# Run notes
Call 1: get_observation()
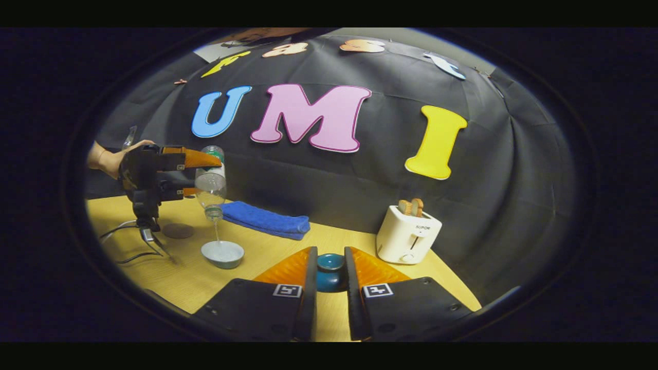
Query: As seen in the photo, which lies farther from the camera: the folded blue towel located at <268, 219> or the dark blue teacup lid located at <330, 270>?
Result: The folded blue towel.
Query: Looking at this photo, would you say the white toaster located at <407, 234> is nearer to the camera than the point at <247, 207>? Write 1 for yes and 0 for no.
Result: 1
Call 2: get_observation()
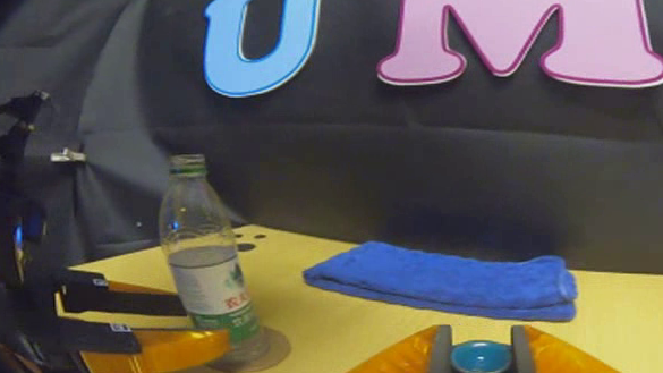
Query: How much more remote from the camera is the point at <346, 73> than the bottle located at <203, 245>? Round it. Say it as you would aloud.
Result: Twenty-five centimetres.
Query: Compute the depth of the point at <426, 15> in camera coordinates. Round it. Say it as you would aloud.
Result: Thirty-nine centimetres.
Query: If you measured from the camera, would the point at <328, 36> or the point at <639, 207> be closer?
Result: The point at <639, 207>.
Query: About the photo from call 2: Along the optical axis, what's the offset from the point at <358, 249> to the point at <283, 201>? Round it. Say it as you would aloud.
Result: Fourteen centimetres.
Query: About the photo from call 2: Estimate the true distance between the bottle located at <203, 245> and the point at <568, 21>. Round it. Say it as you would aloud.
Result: Forty-five centimetres.
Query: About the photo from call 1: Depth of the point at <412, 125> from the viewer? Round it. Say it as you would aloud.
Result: Thirty-eight centimetres.
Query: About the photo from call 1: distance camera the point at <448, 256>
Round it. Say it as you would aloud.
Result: Forty-six centimetres.
